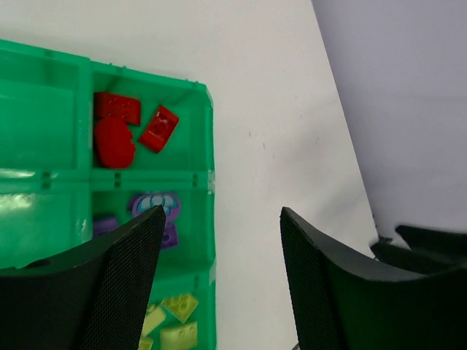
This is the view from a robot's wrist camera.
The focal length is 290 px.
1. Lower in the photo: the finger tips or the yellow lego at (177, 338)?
In the photo, the yellow lego at (177, 338) appears lower than the finger tips.
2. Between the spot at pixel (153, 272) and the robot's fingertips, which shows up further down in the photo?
In the photo, the spot at pixel (153, 272) appears further down.
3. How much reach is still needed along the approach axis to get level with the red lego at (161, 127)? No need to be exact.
It's 21 cm.
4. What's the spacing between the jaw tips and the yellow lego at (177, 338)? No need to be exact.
approx 31 cm
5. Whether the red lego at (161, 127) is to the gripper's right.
No.
